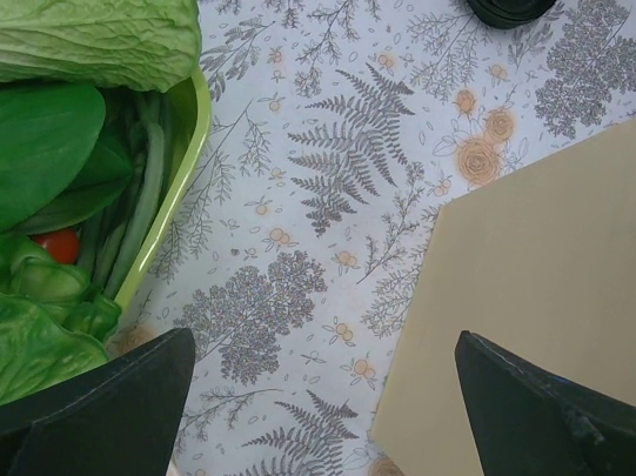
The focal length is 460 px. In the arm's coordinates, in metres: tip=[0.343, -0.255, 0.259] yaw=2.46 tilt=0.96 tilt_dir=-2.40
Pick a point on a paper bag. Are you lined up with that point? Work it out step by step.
Paper bag: pixel (575, 261)
Spot straight below the gripper: (269, 326)
Offset right in the picture ≈ 0.122 m
Offset up in the picture ≈ 0.033 m
Picture right, in the arm's axes = (cos(yaw), sin(yaw)) = (cos(2.46), sin(2.46)) = (-0.777, 0.630)
Picture up, in the arm's axes = (-sin(yaw), cos(yaw)) = (-0.630, -0.777)
Move = offset right × picture right + offset up × picture up = 0.122 × (-0.777, 0.630) + 0.033 × (-0.630, -0.777) = (-0.116, 0.051) m
Goal = tip + move = (0.343, -0.255) + (-0.116, 0.051) = (0.227, -0.204) m
Distance to move = √((-0.116)² + 0.051²) = 0.127 m
Lined up (within 0.02 m)? 0.127 ≥ 0.02, so no
